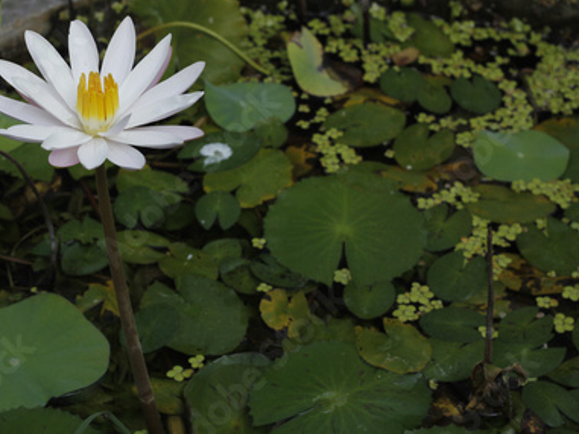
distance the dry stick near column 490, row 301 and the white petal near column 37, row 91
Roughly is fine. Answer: roughly 11 inches
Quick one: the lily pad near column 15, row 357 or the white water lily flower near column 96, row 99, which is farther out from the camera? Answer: the lily pad
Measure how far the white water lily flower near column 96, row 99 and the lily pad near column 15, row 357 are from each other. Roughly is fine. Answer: roughly 8 inches
